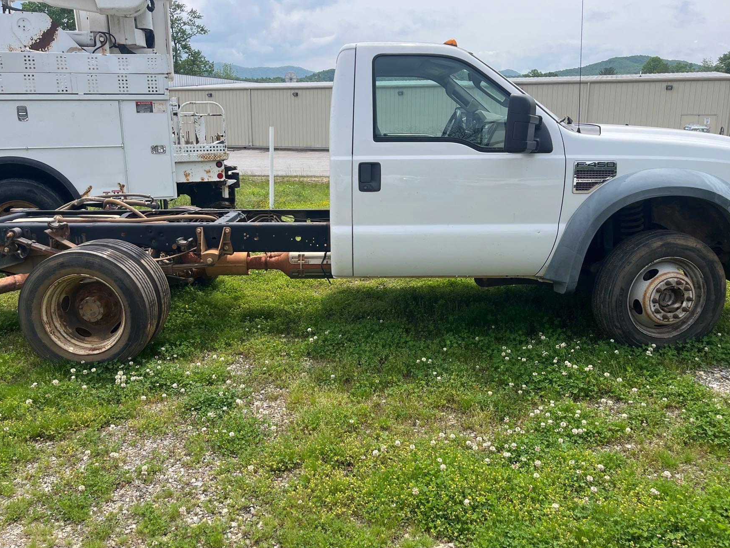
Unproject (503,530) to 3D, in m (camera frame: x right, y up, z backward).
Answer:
(0.65, -1.21, -2.99)

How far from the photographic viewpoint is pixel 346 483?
11.0ft

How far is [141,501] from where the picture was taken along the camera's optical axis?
331cm

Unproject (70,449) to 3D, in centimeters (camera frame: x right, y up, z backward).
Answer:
(-177, -105, -375)

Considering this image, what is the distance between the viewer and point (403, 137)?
15.4ft

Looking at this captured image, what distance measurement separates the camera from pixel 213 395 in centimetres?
436

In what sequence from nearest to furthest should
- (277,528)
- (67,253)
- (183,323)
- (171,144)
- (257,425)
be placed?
1. (277,528)
2. (257,425)
3. (67,253)
4. (183,323)
5. (171,144)

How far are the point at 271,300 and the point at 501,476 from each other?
3.72 meters

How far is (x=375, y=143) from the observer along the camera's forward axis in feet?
15.3

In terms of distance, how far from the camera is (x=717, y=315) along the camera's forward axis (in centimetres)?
499

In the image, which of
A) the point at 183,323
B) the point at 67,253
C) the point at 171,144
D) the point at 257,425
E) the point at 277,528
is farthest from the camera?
the point at 171,144

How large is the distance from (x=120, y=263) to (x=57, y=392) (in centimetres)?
101

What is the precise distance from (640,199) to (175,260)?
383 centimetres

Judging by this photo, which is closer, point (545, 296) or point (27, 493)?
point (27, 493)

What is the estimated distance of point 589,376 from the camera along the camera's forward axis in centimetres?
452

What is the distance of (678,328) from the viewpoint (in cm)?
502

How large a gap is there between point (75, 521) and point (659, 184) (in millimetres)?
4385

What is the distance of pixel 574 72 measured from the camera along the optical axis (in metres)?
25.7

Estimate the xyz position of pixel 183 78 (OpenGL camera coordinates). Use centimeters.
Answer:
(-1134, 1217, -3863)

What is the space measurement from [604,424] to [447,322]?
201cm

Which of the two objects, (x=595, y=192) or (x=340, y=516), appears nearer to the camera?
(x=340, y=516)

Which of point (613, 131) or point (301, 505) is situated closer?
point (301, 505)

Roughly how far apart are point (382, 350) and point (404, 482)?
1.85 m
